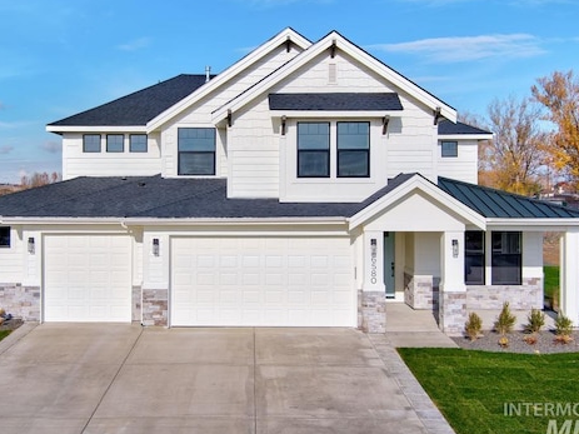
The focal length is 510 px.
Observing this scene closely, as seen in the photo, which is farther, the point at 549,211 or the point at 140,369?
the point at 549,211

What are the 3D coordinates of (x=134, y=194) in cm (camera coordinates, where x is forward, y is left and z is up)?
(1424, 440, 64)

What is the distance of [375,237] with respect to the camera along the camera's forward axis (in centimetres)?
1214

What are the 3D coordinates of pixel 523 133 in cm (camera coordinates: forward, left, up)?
(5104, -2259, 815)

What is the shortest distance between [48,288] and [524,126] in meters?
49.1

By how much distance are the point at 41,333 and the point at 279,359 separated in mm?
5880

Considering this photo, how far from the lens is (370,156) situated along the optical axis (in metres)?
13.4

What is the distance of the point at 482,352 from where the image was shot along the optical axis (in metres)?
11.1

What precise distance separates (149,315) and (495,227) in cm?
887

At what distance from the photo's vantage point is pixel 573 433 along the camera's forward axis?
7550mm

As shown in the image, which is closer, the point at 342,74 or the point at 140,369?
the point at 140,369

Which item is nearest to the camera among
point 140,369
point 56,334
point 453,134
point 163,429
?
point 163,429

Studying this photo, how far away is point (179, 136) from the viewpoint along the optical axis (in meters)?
15.2

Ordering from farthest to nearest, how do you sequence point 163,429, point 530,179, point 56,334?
point 530,179 → point 56,334 → point 163,429

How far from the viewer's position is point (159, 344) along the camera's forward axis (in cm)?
1114

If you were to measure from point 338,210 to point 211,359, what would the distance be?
15.8ft

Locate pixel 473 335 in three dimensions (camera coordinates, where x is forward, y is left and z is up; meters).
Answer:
(11.86, -4.13, -2.68)

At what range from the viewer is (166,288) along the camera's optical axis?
12.4 meters

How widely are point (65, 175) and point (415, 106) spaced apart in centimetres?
1141

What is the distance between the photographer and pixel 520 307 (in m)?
14.9

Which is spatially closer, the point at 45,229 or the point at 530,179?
the point at 45,229

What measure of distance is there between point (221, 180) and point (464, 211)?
6.90m

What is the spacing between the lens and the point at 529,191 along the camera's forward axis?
167ft
